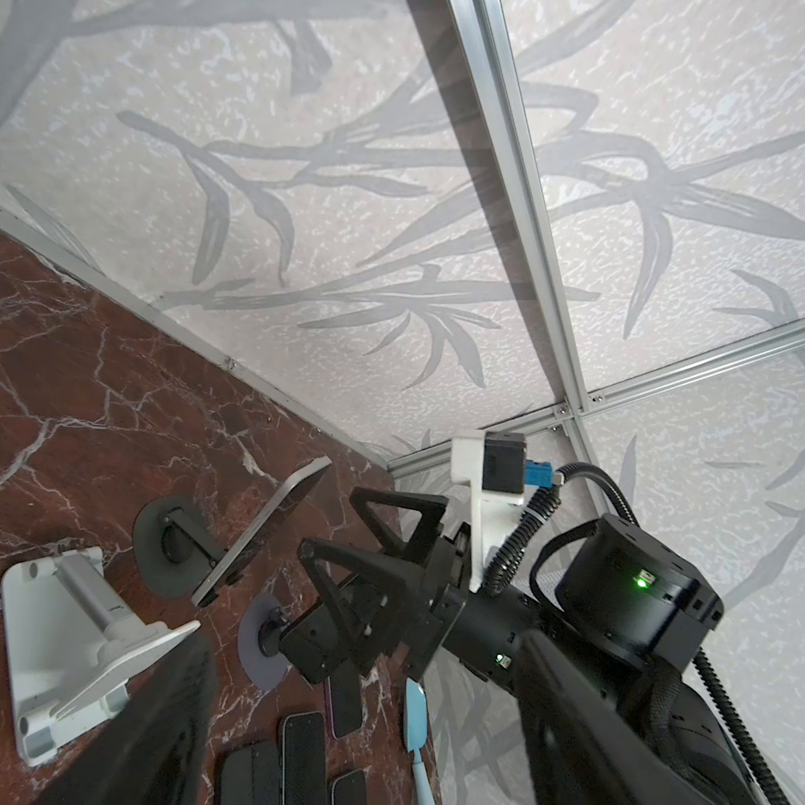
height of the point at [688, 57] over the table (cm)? 52.5 centimeters
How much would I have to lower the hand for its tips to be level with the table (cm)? 29.5 centimeters
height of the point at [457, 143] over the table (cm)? 33.8 centimeters
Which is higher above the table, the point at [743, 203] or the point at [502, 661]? The point at [743, 203]
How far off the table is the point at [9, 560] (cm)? 0.0 centimeters
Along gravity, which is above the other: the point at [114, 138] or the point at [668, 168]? The point at [668, 168]
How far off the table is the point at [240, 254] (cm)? 10.4 centimeters
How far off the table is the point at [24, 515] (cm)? 0.0 centimeters
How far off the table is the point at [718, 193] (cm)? 56.7 centimeters
